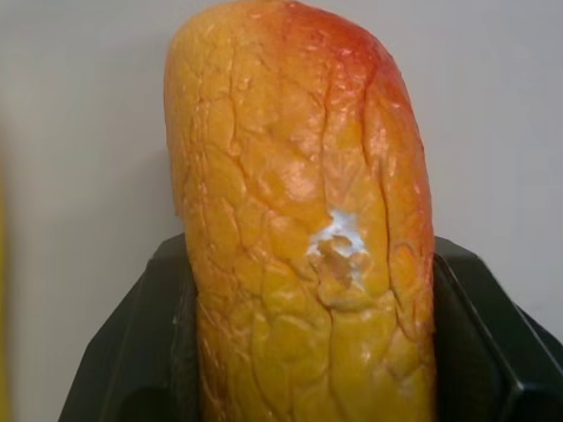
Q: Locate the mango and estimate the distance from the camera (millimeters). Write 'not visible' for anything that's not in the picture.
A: 306,255, 62 mm
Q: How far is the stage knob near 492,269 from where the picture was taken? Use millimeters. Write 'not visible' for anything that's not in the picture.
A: not visible
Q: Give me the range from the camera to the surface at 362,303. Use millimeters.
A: 62
